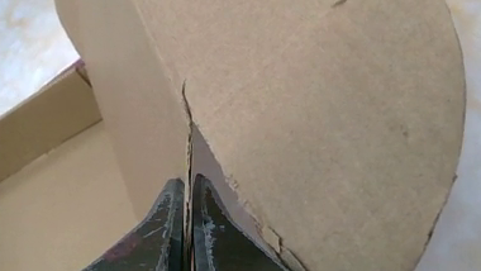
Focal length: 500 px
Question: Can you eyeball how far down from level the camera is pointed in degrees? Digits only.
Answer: 58

